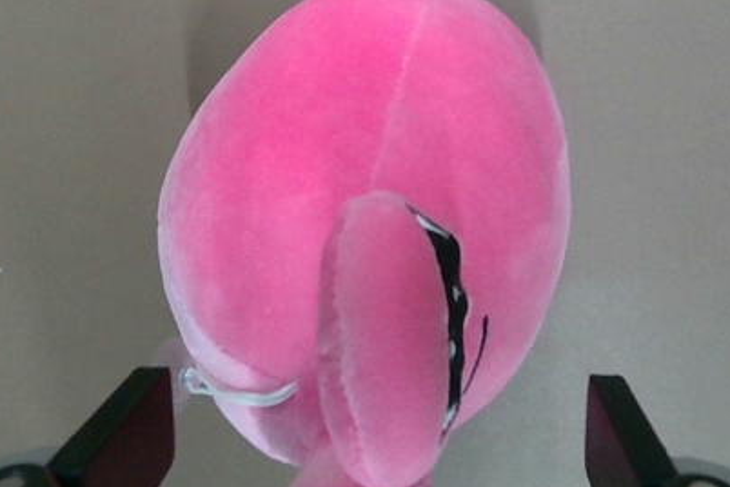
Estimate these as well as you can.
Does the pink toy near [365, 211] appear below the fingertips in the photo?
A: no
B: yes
A

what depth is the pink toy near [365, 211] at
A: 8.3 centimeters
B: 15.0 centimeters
B

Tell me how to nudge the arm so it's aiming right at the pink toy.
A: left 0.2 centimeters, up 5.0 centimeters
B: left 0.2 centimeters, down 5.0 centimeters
A

